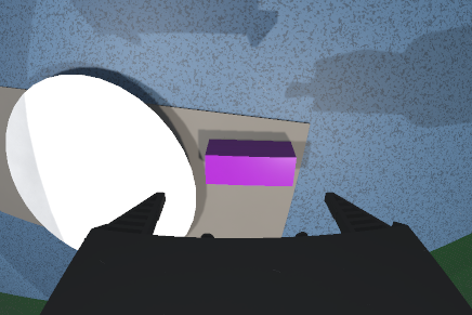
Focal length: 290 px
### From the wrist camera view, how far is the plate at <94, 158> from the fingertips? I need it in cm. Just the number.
24.8

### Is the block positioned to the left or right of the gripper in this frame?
right

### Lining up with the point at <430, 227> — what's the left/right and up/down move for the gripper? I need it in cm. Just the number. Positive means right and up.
(29.9, -18.1)

